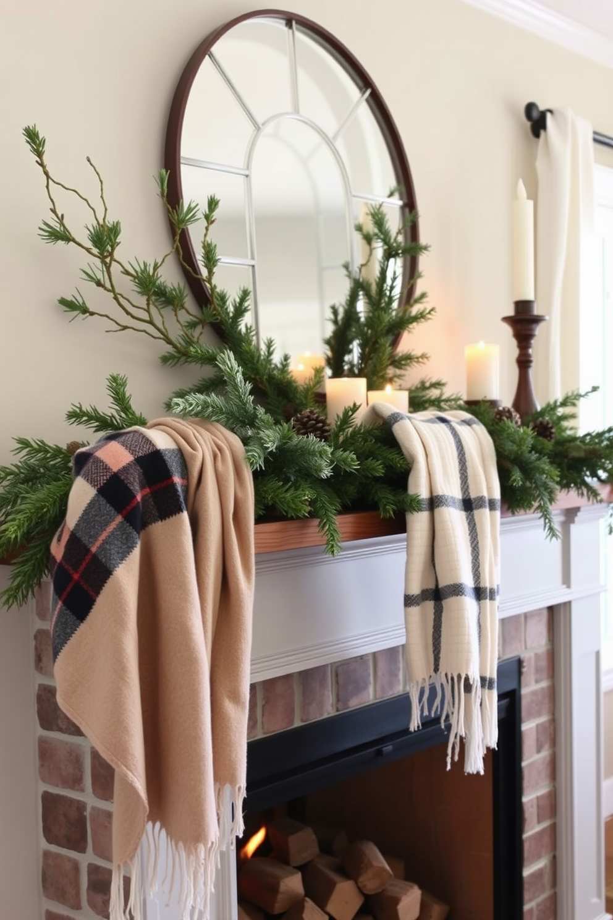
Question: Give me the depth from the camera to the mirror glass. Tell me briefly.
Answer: Approximately 2.6m.

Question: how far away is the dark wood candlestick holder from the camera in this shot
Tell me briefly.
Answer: Roughly 2.9m from the viewpoint.

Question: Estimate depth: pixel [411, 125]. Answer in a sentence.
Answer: I'd estimate 2.9m.

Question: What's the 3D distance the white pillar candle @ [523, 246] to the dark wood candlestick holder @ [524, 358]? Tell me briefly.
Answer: 0.2m or so.

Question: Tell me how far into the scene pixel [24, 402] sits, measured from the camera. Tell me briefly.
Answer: Roughly 2.3m from the viewpoint.

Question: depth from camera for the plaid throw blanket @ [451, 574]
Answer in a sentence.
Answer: It's about 2.3m away.

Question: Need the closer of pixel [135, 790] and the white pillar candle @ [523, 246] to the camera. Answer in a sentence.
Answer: I'd say pixel [135, 790].

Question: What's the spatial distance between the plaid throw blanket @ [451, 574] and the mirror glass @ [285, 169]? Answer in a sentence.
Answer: I'd say 0.8m.

